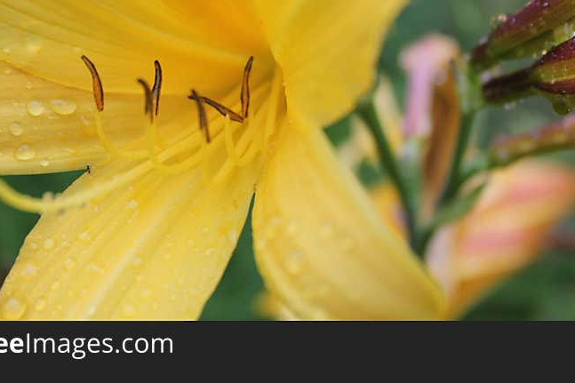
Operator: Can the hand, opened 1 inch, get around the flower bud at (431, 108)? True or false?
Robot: True
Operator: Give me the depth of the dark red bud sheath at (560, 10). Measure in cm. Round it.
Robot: Roughly 26 centimeters.
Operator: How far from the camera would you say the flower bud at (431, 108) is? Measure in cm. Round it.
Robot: 33 centimeters or so.
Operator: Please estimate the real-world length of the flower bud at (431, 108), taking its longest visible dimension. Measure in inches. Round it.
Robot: Roughly 2 inches.
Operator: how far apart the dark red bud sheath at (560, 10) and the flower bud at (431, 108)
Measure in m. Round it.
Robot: It comes to 0.07 meters.
